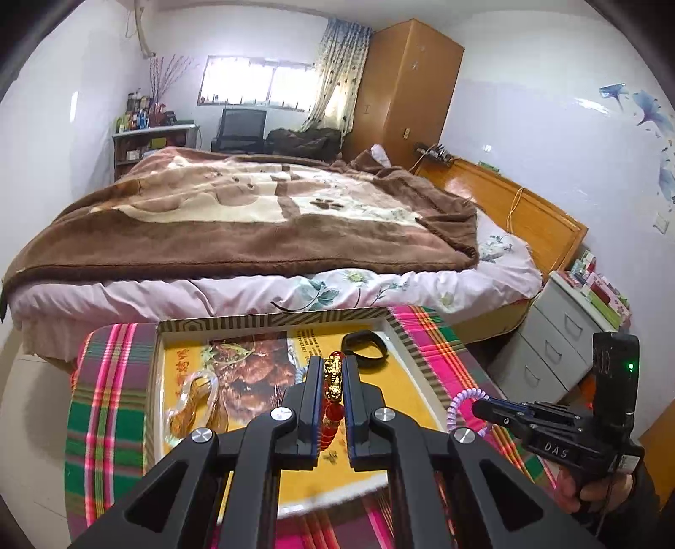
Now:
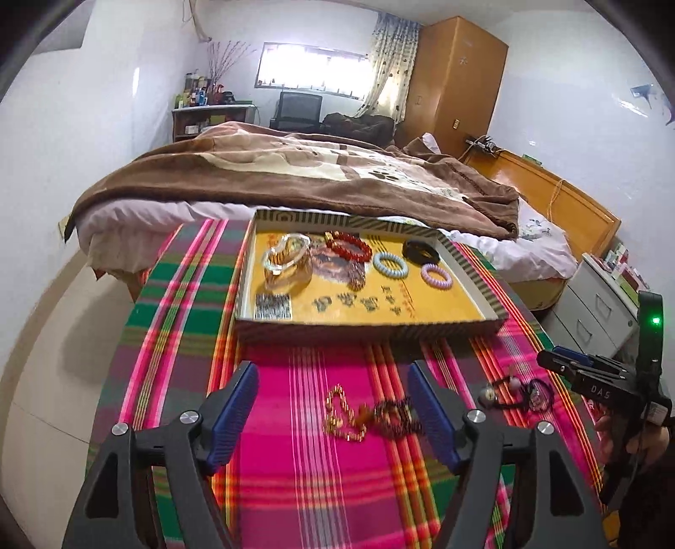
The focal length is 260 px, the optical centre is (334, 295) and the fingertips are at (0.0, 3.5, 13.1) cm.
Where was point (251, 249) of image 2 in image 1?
[158, 380]
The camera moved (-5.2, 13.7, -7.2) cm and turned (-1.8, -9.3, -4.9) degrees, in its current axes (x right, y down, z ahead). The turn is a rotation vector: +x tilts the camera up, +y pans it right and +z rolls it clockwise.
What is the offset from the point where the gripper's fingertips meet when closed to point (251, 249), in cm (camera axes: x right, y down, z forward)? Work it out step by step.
In image 1: (158, 380)
Lens distortion: too large to triangulate
Depth by eye ≈ 32.2 cm
Right of the camera ≈ -10.9 cm
Down from the camera ≈ -6.0 cm
From the fingertips = (right, down, depth) - fingertips = (-10.9, -6.0, 32.2) - (0.0, 3.5, 13.1) = (-10.9, -9.5, 19.1) cm
Between the fingers? no
